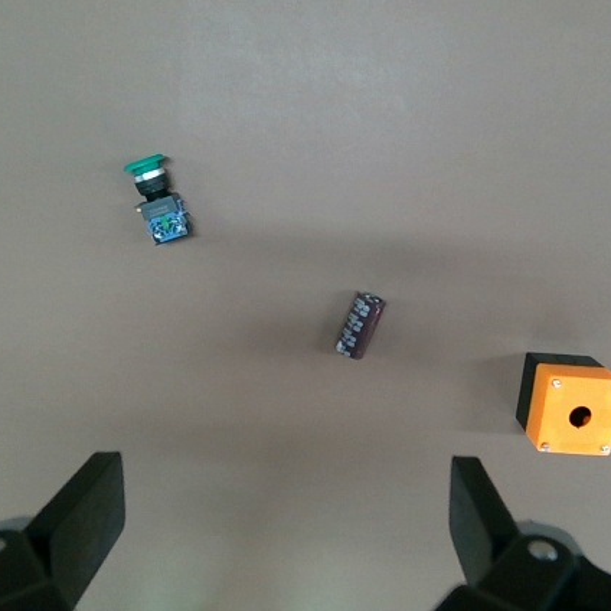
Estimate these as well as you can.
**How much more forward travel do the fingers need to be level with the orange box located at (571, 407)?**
Looks like 0.341 meters.

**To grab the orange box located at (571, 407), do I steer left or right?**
Right!

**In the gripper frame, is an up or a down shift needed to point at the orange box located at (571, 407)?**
It's down.

